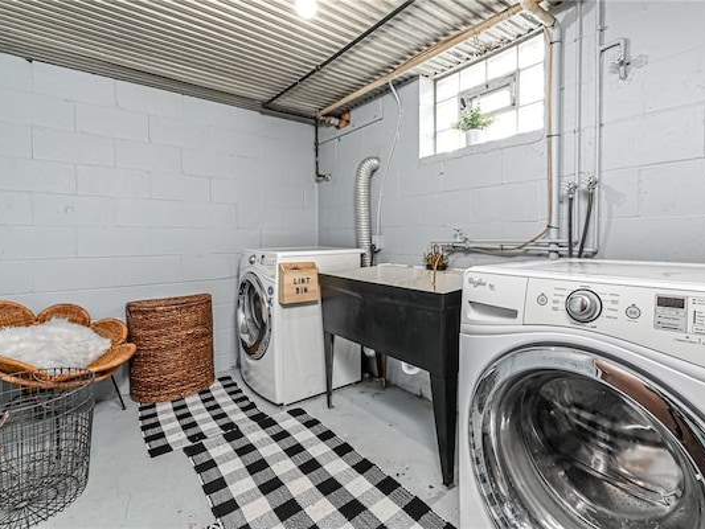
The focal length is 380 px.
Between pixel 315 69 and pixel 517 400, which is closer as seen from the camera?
pixel 517 400

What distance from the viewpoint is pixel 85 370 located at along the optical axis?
193 centimetres

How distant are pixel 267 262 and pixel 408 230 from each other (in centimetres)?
98

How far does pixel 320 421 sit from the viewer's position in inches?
89.1

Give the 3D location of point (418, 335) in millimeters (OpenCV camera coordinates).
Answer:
(295, 312, 1652)

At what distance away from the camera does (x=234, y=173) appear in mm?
3141

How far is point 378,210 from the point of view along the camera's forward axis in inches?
114

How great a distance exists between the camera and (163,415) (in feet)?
7.85

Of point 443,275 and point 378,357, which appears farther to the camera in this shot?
point 378,357

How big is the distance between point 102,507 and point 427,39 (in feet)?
8.97

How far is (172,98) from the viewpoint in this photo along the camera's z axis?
2.87 meters

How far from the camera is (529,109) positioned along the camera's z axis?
6.69 feet

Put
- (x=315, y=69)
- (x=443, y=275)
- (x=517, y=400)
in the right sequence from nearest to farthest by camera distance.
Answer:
(x=517, y=400) → (x=443, y=275) → (x=315, y=69)

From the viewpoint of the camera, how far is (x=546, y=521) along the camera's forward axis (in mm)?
1074

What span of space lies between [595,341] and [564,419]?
1.45ft

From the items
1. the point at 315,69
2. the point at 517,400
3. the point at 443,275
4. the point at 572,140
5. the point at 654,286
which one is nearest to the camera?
the point at 654,286

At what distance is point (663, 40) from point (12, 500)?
321 centimetres

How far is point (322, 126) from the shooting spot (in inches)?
137

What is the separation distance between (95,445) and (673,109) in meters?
3.13

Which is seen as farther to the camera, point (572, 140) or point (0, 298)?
point (0, 298)

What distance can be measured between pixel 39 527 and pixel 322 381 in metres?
1.49

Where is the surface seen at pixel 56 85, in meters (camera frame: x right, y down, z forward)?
(-1.86, -1.13, 2.50)

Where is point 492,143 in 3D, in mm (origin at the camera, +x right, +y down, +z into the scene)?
(792, -680, 2083)
